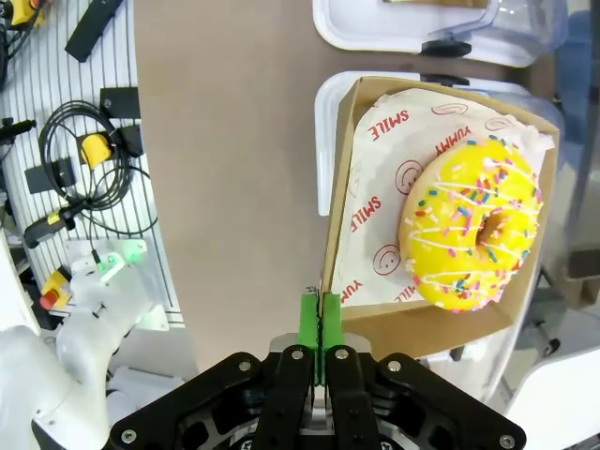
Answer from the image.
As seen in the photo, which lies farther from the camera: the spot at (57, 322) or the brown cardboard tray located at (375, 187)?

the spot at (57, 322)

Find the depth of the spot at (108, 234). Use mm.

651mm

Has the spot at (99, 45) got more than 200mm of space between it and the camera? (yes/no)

yes

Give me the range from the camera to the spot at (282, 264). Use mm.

500mm

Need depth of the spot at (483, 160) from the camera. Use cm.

13.7cm

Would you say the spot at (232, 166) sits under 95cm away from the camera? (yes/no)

yes

